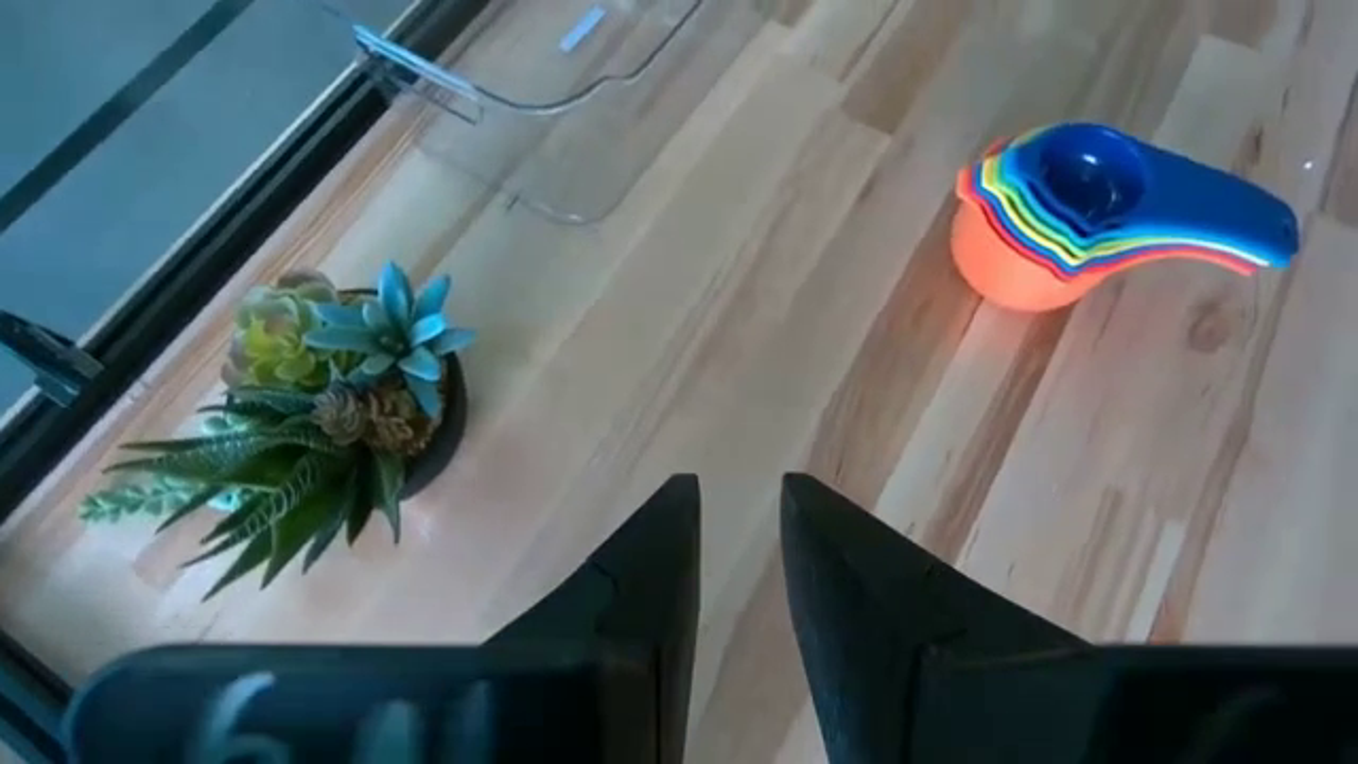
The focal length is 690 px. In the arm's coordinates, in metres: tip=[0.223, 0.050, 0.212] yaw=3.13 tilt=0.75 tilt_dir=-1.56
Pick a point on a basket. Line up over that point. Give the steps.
Basket: at (540, 128)
Where the gripper would land: (718, 619)
Gap right in the picture ≈ -0.103 m
Gap up in the picture ≈ 0.281 m
Picture right, in the arm's axes = (cos(yaw), sin(yaw)) = (cos(3.13), sin(3.13)) = (-1.000, 0.012)
Picture up, in the arm's axes = (-sin(yaw), cos(yaw)) = (-0.012, -1.000)
Move = gap right · picture right + gap up · picture up = -0.103 · (-1.000, 0.012) + 0.281 · (-0.012, -1.000) = (0.100, -0.282) m
Target = tip + move = (0.223, 0.050) + (0.100, -0.282) = (0.323, -0.232) m
Length of the move = √(0.100² + (-0.282)²) = 0.299 m
Already lined up (within 0.02 m)? 0.299 ≥ 0.02, so no
